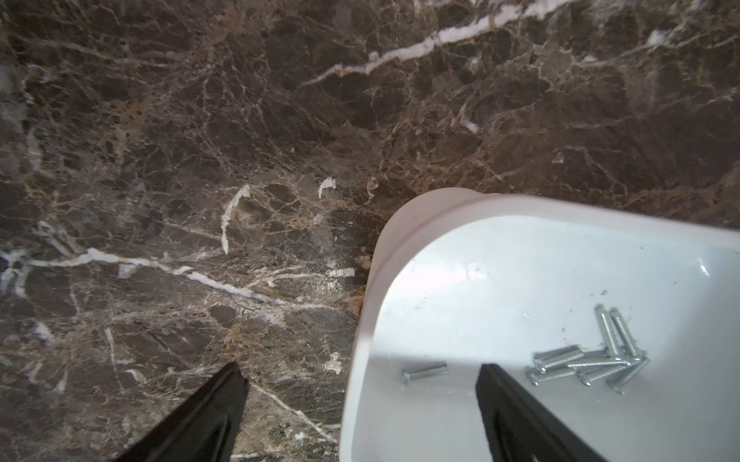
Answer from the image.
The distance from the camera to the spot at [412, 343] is 0.178 m.
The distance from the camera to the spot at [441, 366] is 0.186 m.
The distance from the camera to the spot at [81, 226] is 0.142 m.
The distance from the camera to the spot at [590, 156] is 0.143 m.
